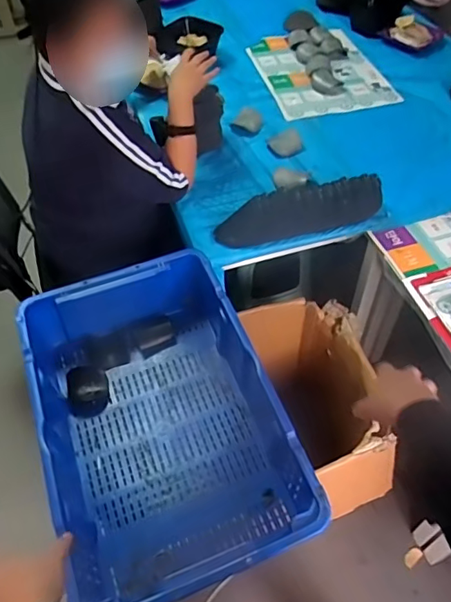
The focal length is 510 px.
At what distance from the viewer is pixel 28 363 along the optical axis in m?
1.045

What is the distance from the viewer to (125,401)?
1.153 meters

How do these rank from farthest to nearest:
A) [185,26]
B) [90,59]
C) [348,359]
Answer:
[185,26] > [348,359] > [90,59]

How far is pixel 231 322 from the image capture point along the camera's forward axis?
1096mm

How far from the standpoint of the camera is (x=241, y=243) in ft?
4.081

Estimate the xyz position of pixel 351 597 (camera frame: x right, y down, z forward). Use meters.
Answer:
(0.355, 0.835, 1.449)

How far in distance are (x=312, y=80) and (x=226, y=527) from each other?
1.456 m

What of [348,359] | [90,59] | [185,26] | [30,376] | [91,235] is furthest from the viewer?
[185,26]

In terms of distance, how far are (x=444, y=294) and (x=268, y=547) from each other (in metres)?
0.660

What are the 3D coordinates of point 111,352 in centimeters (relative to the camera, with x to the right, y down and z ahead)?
(-26.7, 12.1, 120.2)

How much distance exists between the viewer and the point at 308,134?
156.8 cm

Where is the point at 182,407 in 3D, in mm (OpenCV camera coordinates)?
(-95, 237, 1145)

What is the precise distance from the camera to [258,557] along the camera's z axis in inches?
31.58

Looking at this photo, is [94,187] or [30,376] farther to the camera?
[94,187]

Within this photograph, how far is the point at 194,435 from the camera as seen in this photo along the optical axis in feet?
3.611

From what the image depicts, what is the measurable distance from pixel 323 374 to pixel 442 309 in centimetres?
42.6

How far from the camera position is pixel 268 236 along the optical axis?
1.245 metres

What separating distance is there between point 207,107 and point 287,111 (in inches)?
13.20

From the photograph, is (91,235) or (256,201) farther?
(91,235)

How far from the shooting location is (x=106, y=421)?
44.21 inches

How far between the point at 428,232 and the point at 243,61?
106.0cm

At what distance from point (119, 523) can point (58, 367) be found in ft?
1.283

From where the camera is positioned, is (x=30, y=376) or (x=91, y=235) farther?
(x=91, y=235)
